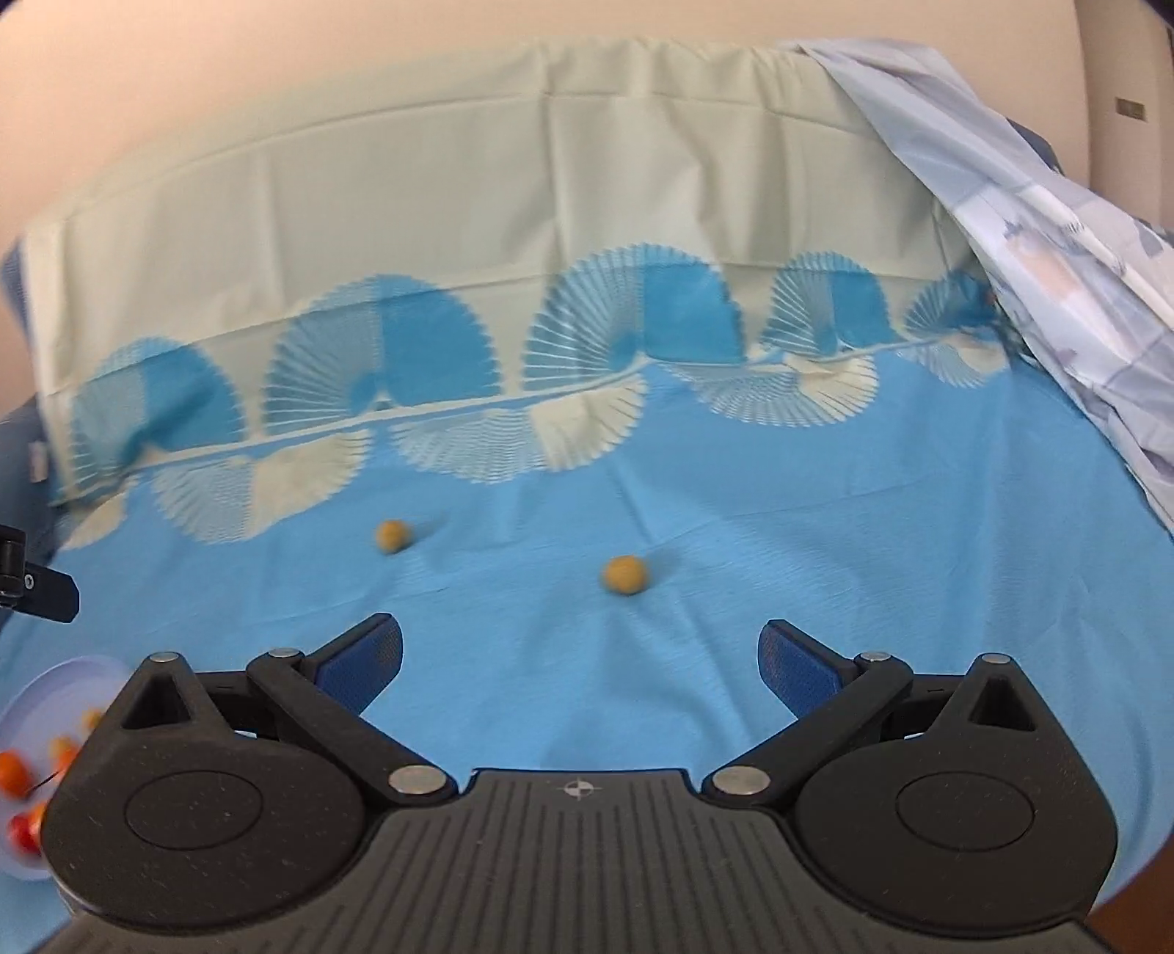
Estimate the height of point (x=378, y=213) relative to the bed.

About 219 mm

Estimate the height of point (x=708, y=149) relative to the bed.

About 250 mm

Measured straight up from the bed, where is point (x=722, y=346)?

About 24 mm

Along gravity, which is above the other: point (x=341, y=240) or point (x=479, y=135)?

Point (x=479, y=135)

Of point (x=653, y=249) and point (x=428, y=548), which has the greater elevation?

Point (x=653, y=249)

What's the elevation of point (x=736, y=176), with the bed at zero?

About 216 mm

